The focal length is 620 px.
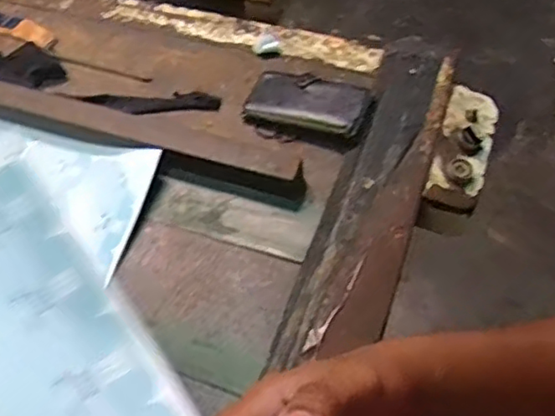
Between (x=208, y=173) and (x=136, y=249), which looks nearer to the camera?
(x=136, y=249)

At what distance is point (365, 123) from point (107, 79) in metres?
0.370

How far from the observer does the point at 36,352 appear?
331 millimetres

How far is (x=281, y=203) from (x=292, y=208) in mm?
14

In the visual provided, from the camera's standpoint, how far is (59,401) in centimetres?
31.9

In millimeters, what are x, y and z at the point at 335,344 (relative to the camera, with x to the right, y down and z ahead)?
(54, 128, 603)

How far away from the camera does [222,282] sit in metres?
0.680

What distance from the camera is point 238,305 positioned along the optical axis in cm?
66.6

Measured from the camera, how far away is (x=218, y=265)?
0.689m

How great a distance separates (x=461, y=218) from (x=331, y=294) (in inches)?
7.36

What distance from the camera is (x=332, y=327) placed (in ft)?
1.998

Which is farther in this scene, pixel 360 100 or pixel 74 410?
pixel 360 100

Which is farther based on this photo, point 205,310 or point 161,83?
point 161,83

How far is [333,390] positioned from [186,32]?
71.8cm

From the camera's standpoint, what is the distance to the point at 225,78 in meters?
0.843

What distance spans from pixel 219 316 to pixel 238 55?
0.389 metres

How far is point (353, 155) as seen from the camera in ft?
2.410

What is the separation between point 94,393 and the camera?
1.052 feet

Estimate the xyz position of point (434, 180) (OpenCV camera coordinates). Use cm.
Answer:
(18.0, -3.3, 71.8)

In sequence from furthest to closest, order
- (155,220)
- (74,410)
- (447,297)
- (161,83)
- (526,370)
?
(447,297), (161,83), (155,220), (526,370), (74,410)

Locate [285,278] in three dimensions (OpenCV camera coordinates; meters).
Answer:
(0.009, 0.074, 0.674)

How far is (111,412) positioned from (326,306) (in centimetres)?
34.6

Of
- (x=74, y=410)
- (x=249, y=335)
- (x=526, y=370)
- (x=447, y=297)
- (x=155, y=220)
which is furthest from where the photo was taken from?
(x=447, y=297)
